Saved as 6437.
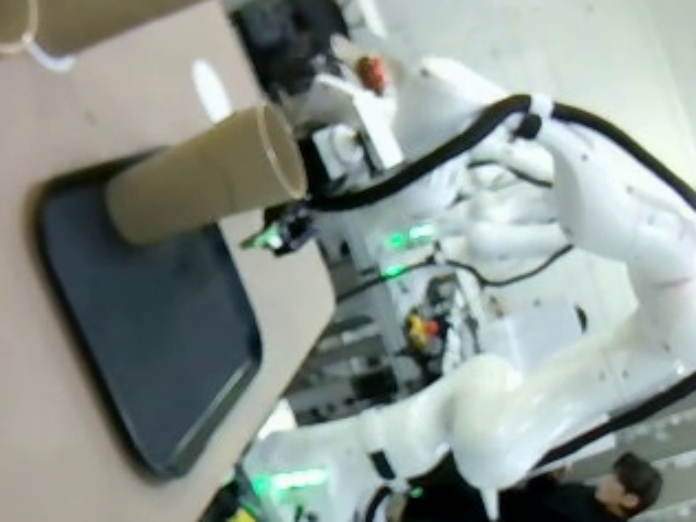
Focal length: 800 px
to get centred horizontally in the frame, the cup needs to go right.
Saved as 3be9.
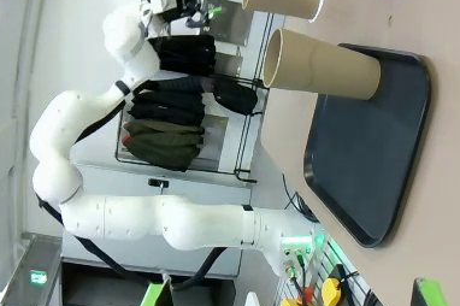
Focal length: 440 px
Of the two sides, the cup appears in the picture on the right.
